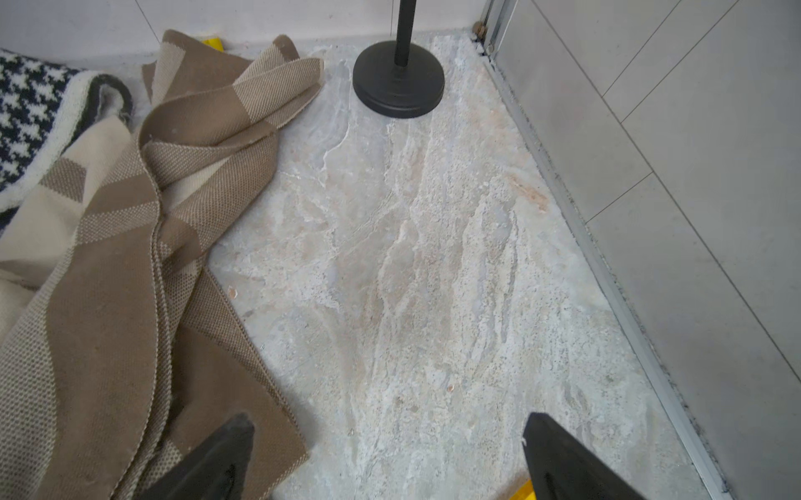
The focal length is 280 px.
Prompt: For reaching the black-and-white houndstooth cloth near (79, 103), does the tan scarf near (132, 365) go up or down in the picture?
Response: up

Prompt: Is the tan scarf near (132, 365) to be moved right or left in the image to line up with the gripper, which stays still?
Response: right

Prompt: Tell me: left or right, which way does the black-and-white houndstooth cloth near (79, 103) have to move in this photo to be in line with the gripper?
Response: right

